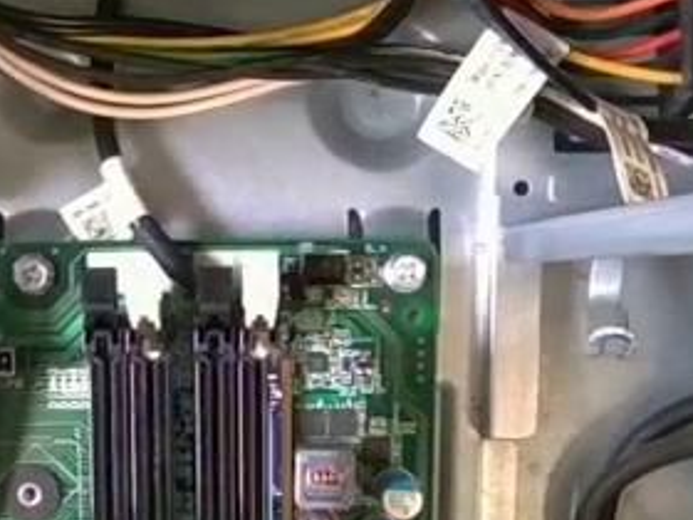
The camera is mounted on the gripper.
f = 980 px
Checking the point at 572,229 against the point at 340,323, the farther from the camera turns out to be the point at 340,323.
Checking the point at 565,392 against the point at 600,53, the farther from the camera turns out to be the point at 565,392.
Checking the point at 45,189 against the point at 686,219, the farther from the camera turns out to be the point at 45,189.
